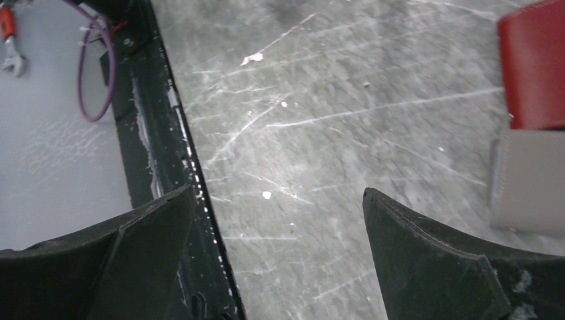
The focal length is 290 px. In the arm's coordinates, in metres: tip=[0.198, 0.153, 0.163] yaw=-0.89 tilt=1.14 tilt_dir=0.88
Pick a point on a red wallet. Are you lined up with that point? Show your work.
Red wallet: at (530, 27)
Where the gripper would land if it went straight down: (346, 210)
Error right in the picture: about 0.164 m
Error up in the picture: about 0.141 m
Picture right, in the arm's axes = (cos(yaw), sin(yaw)) = (cos(-0.89), sin(-0.89)) = (0.629, -0.777)
Picture up, in the arm's axes = (-sin(yaw), cos(yaw)) = (0.777, 0.629)
Move = error right * picture right + error up * picture up = 0.164 * (0.629, -0.777) + 0.141 * (0.777, 0.629) = (0.213, -0.039) m
Goal = tip + move = (0.198, 0.153) + (0.213, -0.039) = (0.411, 0.114) m
Distance to move = sqrt(0.213^2 + (-0.039)^2) = 0.217 m
Lined up (within 0.02 m)? 0.217 >= 0.02, so no
